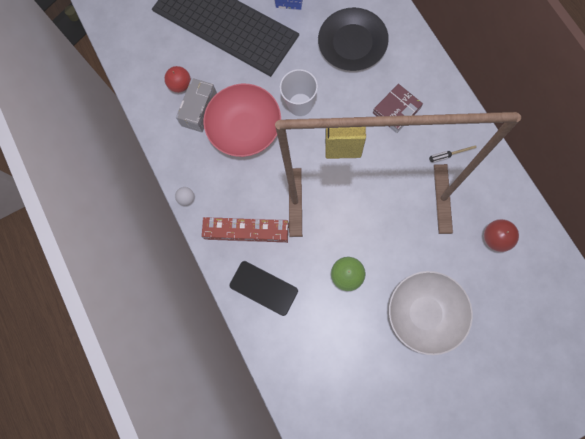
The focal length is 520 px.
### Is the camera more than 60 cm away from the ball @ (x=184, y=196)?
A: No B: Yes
B

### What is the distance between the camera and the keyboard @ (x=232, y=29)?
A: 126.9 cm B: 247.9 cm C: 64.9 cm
A

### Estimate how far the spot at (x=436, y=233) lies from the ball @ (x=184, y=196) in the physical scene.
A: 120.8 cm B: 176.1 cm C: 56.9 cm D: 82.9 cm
C

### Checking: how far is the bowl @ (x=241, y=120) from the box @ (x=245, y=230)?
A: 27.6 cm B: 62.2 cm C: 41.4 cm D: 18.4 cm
A

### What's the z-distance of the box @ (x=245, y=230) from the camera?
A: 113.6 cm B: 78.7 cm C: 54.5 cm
A

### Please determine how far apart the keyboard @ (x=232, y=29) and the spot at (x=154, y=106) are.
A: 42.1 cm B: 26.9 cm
B

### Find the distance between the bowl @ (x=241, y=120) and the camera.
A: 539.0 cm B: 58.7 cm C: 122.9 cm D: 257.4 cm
C

